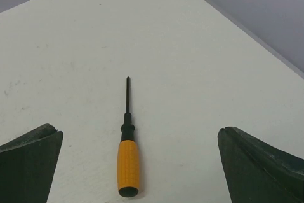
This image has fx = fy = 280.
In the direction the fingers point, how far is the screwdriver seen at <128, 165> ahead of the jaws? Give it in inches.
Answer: 1.6 in
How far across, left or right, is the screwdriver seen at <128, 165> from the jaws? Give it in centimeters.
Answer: left by 1.1 cm
